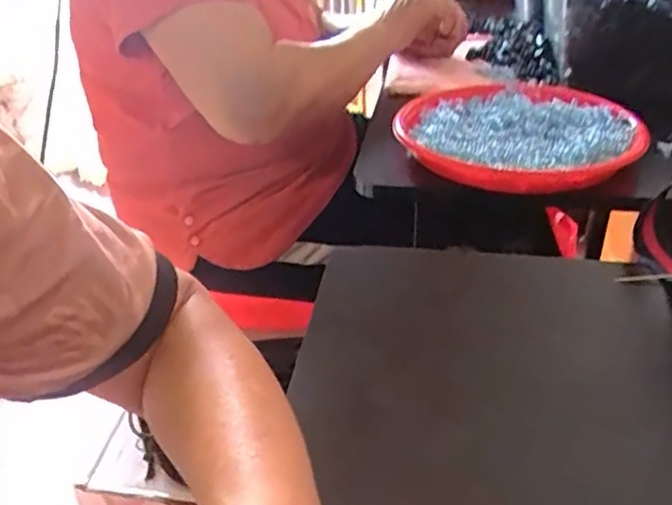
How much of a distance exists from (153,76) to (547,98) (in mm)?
454

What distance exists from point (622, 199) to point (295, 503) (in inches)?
18.90

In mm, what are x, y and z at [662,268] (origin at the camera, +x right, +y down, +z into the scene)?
(239, 11, 498)

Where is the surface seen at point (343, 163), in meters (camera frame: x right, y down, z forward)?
(0.010, -0.128, 0.981)

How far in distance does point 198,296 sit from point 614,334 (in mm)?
271

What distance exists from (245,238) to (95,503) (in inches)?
14.39

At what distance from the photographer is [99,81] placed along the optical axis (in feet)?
2.832

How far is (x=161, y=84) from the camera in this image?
81.4 centimetres

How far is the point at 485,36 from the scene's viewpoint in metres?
1.094

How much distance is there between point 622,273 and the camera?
497 millimetres

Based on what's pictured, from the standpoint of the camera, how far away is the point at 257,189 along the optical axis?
0.893 metres

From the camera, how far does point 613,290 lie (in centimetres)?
48.5

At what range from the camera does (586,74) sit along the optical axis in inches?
34.38

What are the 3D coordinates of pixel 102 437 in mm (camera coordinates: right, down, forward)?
(-257, 203, 748)

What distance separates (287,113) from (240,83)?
0.214ft

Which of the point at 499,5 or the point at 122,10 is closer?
the point at 122,10

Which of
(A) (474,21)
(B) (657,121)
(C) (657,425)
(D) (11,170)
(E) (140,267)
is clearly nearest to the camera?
(D) (11,170)

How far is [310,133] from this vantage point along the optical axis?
0.985 m

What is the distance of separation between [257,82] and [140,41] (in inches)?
5.86

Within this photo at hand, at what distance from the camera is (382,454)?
0.377 m

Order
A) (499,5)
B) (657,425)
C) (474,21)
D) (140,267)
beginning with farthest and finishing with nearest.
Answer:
(499,5) → (474,21) → (657,425) → (140,267)

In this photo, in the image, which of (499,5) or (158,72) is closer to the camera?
(158,72)

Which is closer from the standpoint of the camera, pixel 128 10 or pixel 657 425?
pixel 657 425
